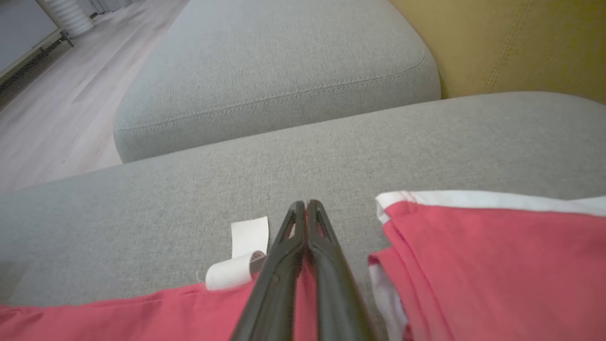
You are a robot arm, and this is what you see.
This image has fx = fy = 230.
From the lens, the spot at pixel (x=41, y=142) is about 106.9 centimetres away.
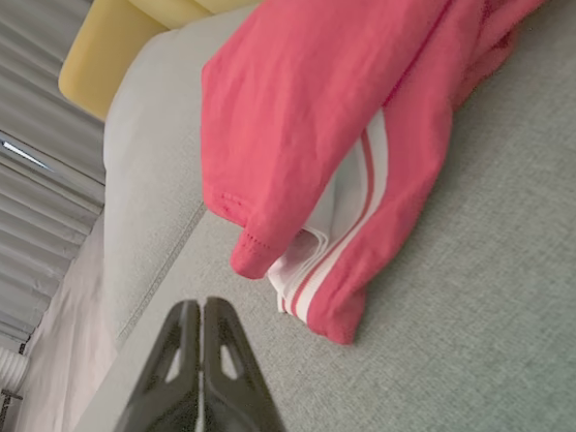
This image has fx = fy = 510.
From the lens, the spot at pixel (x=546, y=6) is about 22.4 centimetres away.
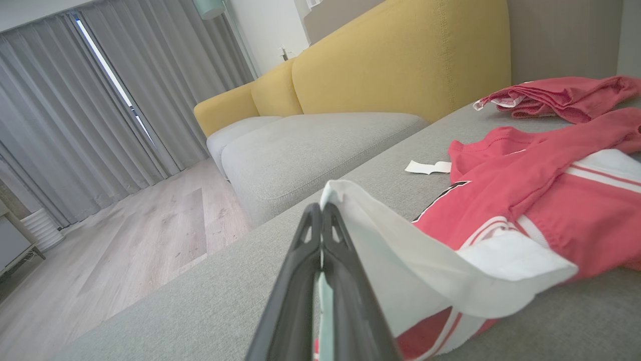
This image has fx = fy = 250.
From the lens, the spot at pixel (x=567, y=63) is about 63.9 centimetres away.
